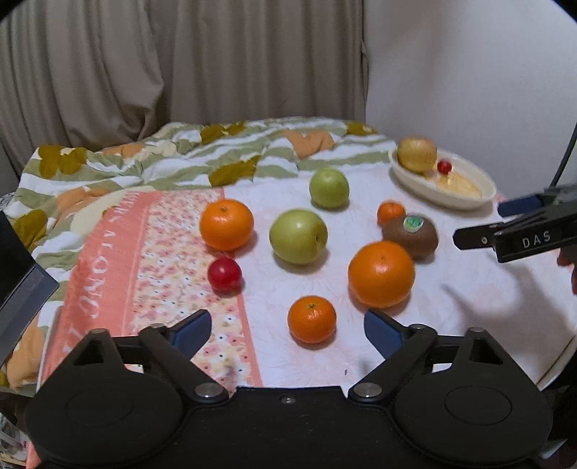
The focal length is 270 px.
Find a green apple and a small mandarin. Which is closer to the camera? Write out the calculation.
Green apple: pixel (299, 236), depth ≈ 24.1 cm
Small mandarin: pixel (311, 319), depth ≈ 19.1 cm
Depths: 19.1 < 24.1
Closer: small mandarin
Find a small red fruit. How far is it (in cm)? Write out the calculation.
Pixel: (224, 274)
Opposite edges: (218, 257), (231, 295)
Size in pixels = sqrt((231 - 218)^2 + (295 - 257)^2) = 40 px
True size ≈ 3.7 cm
Depth = focal length * true size / size in pixels = 270 * 3.7 / 40 = 25.0 cm
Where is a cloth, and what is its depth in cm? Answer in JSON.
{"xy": [486, 299], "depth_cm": 22.5}
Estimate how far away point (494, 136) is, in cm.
67.9
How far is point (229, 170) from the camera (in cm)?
78.4
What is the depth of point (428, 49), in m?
0.781
